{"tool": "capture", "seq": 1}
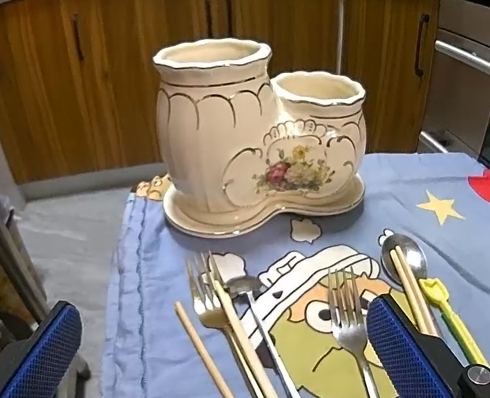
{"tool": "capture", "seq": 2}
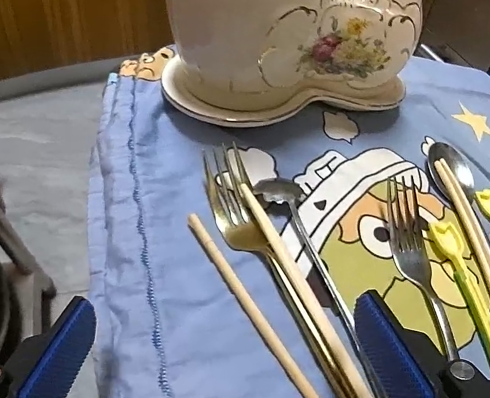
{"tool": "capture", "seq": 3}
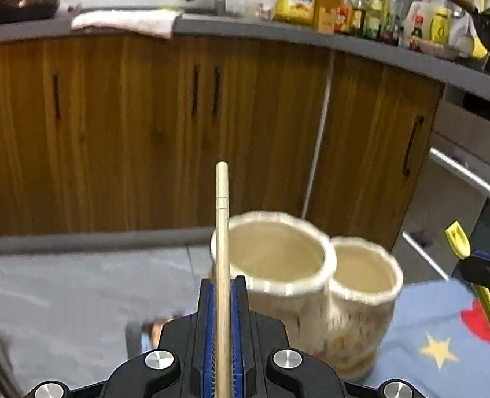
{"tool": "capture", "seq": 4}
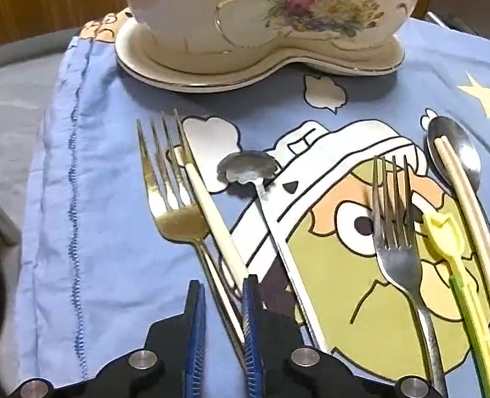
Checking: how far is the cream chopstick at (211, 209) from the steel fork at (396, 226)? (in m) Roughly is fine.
Roughly 0.09 m.

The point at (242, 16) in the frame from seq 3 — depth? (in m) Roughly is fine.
The point at (242, 16) in the frame from seq 3 sits about 1.30 m away.

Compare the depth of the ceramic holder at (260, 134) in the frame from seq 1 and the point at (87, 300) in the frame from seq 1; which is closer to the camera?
The ceramic holder at (260, 134) in the frame from seq 1 is closer.

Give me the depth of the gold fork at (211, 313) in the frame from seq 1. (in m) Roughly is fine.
It's 0.24 m away.

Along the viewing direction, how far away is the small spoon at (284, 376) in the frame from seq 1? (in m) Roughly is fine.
Approximately 0.20 m.

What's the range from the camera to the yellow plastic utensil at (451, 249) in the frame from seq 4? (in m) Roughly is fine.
I'd say 0.15 m.

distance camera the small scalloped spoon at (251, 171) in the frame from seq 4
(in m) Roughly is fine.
Around 0.17 m.

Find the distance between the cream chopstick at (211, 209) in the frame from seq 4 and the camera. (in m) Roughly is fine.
I'd say 0.15 m.

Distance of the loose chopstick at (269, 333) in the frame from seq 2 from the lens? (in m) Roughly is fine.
The camera is 0.15 m from the loose chopstick at (269, 333) in the frame from seq 2.

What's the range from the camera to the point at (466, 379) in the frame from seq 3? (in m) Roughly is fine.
The point at (466, 379) in the frame from seq 3 sits about 0.30 m away.

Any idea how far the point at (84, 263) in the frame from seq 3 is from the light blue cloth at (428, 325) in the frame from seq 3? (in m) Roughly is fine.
It's about 1.09 m.

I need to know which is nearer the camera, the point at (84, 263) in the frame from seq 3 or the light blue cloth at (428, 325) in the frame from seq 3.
Looks like the light blue cloth at (428, 325) in the frame from seq 3.

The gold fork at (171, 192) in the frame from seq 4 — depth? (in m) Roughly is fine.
The camera is 0.16 m from the gold fork at (171, 192) in the frame from seq 4.

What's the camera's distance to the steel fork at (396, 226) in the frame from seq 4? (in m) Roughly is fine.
That's 0.16 m.

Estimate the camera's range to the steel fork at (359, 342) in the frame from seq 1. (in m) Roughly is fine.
Maybe 0.22 m.

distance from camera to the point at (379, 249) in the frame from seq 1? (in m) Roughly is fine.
That's 0.29 m.

